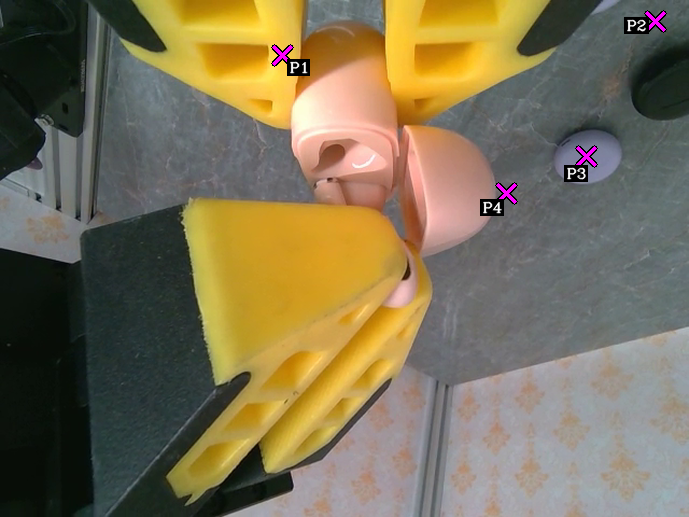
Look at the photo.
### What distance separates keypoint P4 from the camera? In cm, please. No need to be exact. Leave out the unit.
42

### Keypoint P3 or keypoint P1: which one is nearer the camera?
keypoint P1

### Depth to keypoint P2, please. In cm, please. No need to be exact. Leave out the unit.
27

